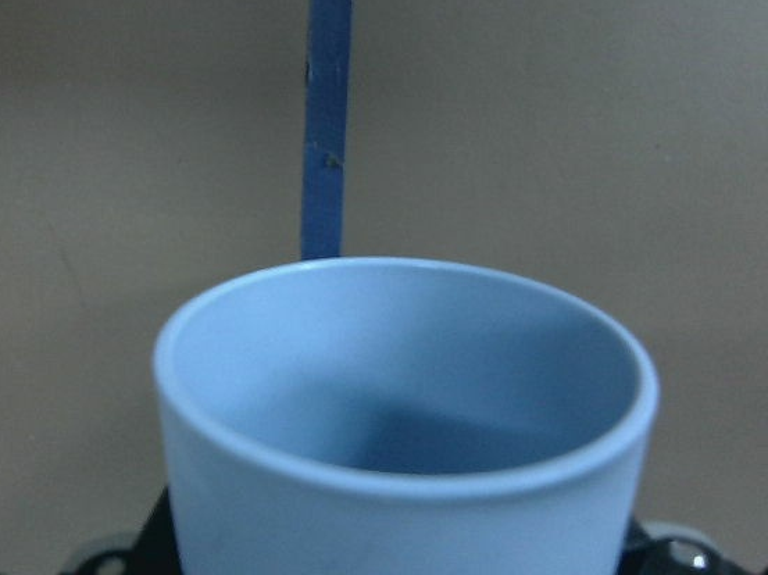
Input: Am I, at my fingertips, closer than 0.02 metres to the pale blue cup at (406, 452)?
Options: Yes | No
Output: Yes
